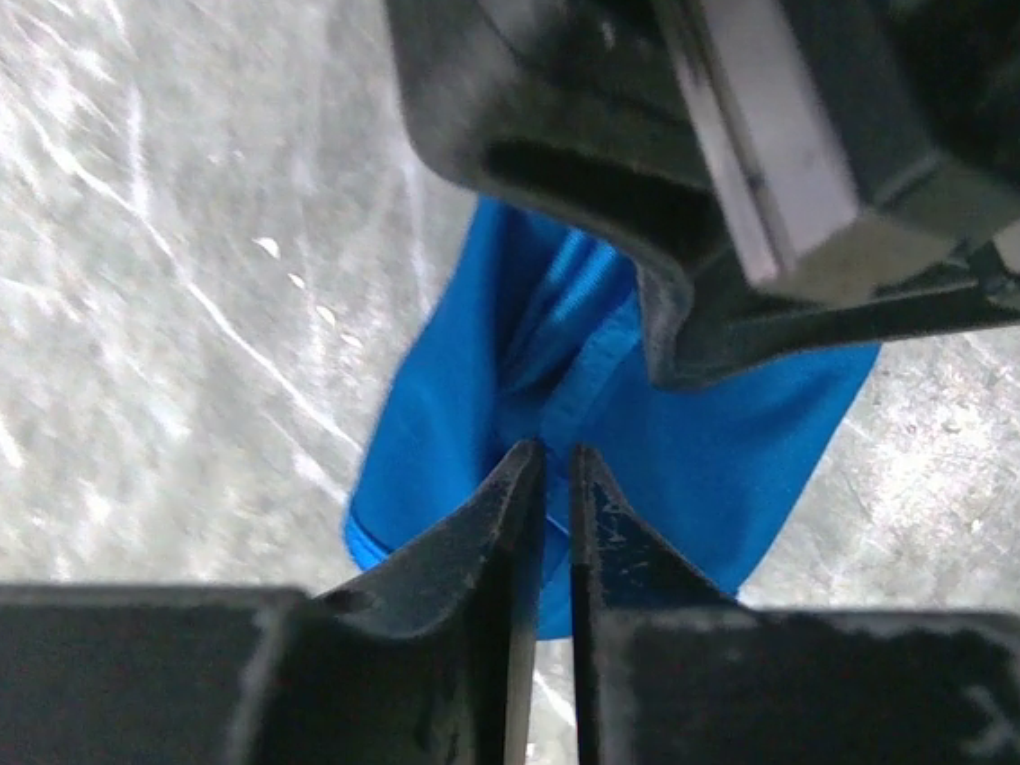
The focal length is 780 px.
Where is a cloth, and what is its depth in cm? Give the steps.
Position in the image: (524, 369)
Edges: (397, 371), (783, 521)
Apparent size = √((783 - 397)² + (521 - 371)²) = 414 px
Real size ≈ 9.0 cm
Depth = focal length · real size / apparent size = 780 · 9.0 / 414 = 17.0 cm
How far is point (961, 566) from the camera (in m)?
0.175
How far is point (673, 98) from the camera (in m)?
0.048
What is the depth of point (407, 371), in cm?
17.2
